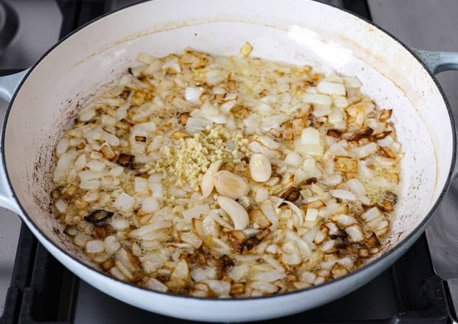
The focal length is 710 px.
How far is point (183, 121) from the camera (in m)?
0.51
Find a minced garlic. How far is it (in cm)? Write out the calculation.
Position in the image: (196, 155)
Edges: (150, 174), (242, 135)
Apparent size = √((242 - 150)² + (174 - 135)²) = 100 px
Actual size ≈ 6.7 cm
Depth = focal length · actual size / apparent size = 710 · 6.7 / 100 = 47.6 cm
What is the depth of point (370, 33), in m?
0.52
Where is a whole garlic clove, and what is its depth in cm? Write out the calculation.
Position in the image: (209, 178)
Edges: (202, 199), (218, 160)
Apparent size = √((218 - 202)² + (199 - 160)²) = 42 px
Actual size ≈ 2.7 cm
Depth = focal length · actual size / apparent size = 710 · 2.7 / 42 = 45.6 cm
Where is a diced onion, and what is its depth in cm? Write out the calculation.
Position in the image: (317, 99)
Edges: (302, 96), (332, 100)
Apparent size = √((332 - 302)² + (100 - 96)²) = 30 px
Actual size ≈ 2.2 cm
Depth = focal length · actual size / apparent size = 710 · 2.2 / 30 = 52.1 cm
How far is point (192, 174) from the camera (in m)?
0.47
